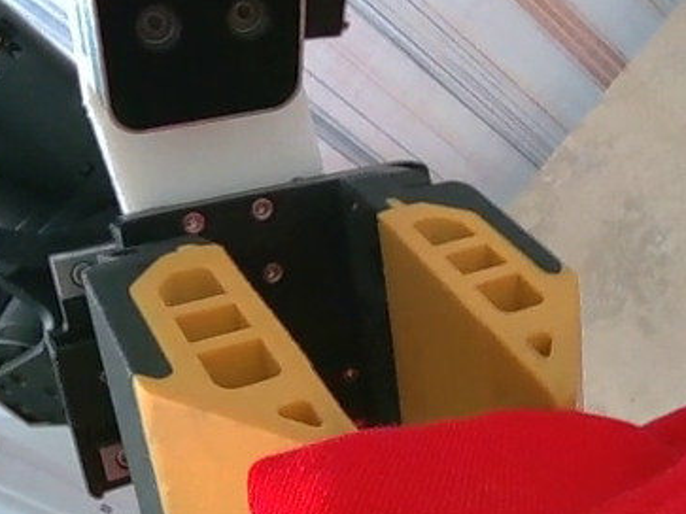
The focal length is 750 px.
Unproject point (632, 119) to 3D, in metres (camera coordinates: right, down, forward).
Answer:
(0.250, -0.118, 0.655)

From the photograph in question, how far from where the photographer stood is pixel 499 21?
2.471ft

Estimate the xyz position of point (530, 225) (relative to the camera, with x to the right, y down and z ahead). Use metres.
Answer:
(0.172, -0.028, 0.692)

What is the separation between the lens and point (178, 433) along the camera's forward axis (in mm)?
105

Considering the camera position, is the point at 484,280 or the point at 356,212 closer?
the point at 484,280

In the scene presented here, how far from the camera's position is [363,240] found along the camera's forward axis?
0.168m

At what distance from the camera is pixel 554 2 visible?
75.4 cm

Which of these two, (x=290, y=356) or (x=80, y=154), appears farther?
(x=80, y=154)

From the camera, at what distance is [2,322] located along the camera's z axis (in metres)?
0.286

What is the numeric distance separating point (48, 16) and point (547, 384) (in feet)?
2.279

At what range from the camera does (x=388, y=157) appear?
2.568 feet

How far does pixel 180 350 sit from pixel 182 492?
0.071 feet

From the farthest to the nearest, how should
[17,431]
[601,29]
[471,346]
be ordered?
[601,29], [17,431], [471,346]

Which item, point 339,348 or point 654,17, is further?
point 654,17

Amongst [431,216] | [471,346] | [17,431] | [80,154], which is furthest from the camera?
[17,431]

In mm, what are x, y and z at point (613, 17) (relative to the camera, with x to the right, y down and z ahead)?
(272, -239, 767)

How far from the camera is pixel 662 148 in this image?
59.4 cm

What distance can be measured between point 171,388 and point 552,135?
0.750 m

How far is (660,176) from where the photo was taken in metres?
0.575

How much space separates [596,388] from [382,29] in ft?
1.360

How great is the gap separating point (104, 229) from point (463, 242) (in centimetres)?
11.9

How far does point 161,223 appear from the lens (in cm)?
15.6

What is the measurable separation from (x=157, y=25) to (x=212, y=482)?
90 millimetres
